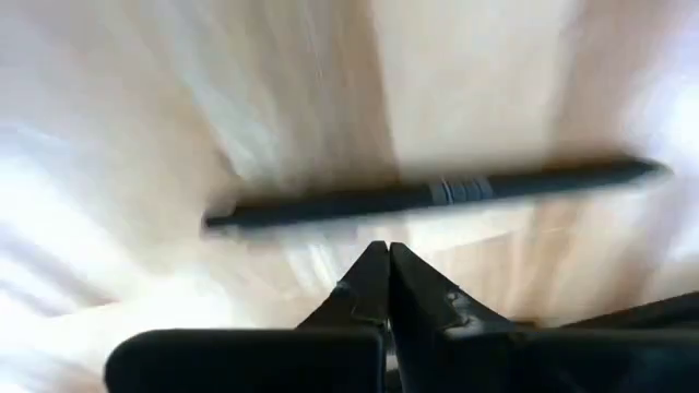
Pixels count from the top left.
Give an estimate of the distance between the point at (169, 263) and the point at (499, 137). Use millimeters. 110 millimeters.
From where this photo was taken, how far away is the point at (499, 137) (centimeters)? 10.1 centimeters.
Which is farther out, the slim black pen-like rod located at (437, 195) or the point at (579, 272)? The point at (579, 272).
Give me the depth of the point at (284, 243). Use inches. 4.7 inches.
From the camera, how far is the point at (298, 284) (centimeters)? 13.6 centimeters.
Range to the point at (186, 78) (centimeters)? 7.5 centimeters.
